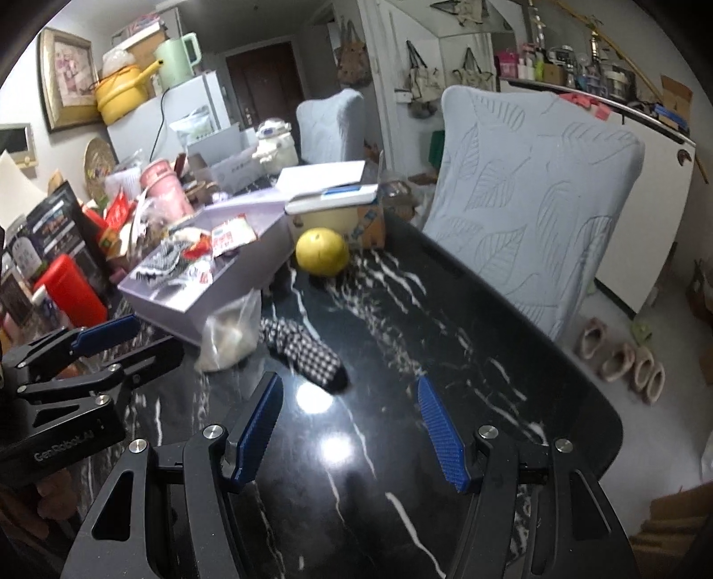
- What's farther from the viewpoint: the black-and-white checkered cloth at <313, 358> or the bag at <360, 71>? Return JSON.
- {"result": "bag"}
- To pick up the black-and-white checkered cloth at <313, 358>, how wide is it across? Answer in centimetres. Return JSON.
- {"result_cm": 2.9}
